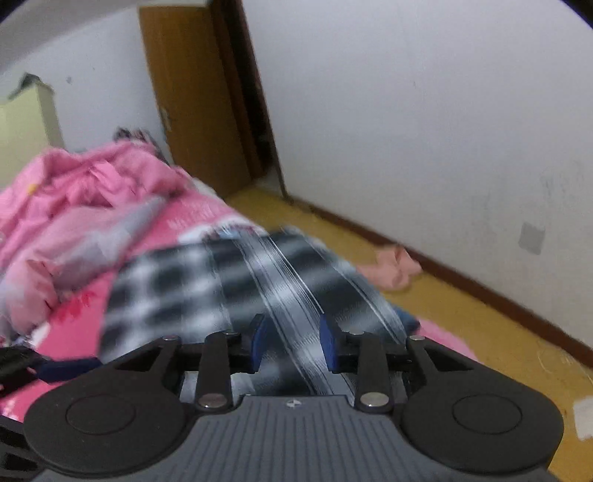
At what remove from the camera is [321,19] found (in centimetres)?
84.2

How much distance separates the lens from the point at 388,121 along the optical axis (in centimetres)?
90.5

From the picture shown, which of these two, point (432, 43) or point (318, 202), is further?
point (318, 202)

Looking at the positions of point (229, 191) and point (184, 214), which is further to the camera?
point (229, 191)

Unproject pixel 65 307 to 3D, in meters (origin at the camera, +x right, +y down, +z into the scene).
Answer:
(-0.433, 0.091, 0.377)

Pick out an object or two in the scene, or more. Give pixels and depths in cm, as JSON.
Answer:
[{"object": "crumpled pink quilt", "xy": [74, 208], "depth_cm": 51.9}, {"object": "floor", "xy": [482, 326], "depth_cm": 83.2}, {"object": "brown door", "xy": [193, 104], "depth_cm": 171.3}]

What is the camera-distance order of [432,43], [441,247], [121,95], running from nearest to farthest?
[432,43] < [441,247] < [121,95]

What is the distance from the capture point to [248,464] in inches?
1.50

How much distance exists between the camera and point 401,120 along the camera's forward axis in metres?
0.860

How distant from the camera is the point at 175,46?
1.402 metres

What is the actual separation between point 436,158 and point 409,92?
0.815 feet

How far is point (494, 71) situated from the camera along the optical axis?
1.611ft

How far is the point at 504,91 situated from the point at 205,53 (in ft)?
6.620

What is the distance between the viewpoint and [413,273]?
1.155 metres

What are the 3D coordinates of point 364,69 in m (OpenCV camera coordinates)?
(0.250, -0.714, 0.851)

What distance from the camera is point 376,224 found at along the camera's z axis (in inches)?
49.68

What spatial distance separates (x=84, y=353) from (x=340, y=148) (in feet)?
4.010

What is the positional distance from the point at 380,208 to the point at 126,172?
1016mm
